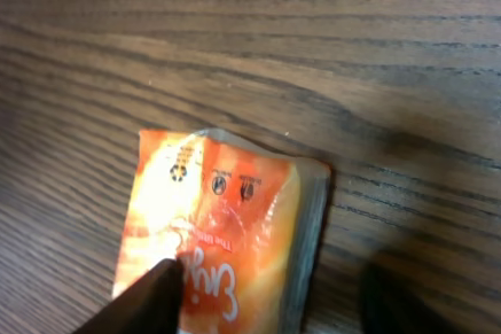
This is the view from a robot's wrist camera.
[request] How far laterally do the gripper fingers have to travel to be aligned with the orange snack packet at column 227, row 202 in m? Digits only. Use signs: + is right.
[reply] -0.011
[request] How far forward, along the gripper's axis, is the orange snack packet at column 227, row 202 from the tips of the jaws in m? Digits only.
[reply] 0.005
